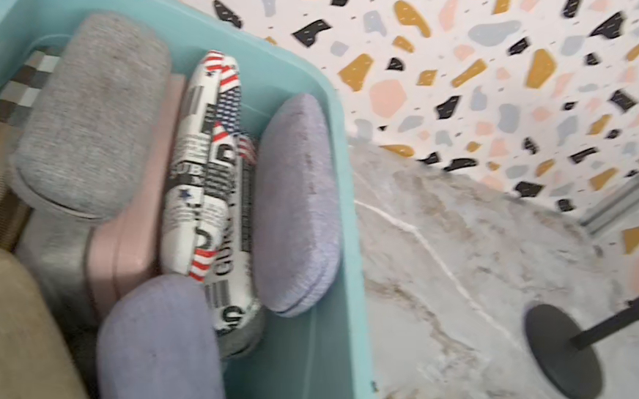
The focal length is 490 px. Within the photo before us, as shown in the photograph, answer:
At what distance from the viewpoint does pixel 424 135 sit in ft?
2.375

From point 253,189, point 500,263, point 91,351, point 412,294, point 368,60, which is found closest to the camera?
point 91,351

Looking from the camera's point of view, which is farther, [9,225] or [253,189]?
[253,189]

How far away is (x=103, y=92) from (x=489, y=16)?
1.583 ft

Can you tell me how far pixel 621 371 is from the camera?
67.9 cm

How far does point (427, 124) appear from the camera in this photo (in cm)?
70.8

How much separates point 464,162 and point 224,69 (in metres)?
0.536

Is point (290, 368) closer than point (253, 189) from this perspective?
Yes

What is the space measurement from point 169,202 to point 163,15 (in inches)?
5.53

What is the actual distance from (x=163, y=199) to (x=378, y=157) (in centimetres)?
43.0

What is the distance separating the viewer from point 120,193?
24.5 centimetres

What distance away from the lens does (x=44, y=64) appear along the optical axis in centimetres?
29.4

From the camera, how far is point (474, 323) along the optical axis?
584 mm

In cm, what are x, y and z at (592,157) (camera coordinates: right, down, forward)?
(43.8, -6.5, 79.4)

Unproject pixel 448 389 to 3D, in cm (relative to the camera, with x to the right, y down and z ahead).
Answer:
(12.8, 17.5, 50.8)

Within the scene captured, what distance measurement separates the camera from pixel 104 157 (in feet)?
0.793

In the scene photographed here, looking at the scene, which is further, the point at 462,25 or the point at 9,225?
the point at 462,25

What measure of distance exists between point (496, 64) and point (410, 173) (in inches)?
6.96

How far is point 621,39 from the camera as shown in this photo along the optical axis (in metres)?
0.630

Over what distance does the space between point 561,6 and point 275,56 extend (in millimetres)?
409

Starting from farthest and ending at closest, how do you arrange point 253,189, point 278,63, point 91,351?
1. point 278,63
2. point 253,189
3. point 91,351

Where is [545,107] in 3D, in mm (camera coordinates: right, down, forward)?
(325, -125, 705)

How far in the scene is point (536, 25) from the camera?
1.978 ft
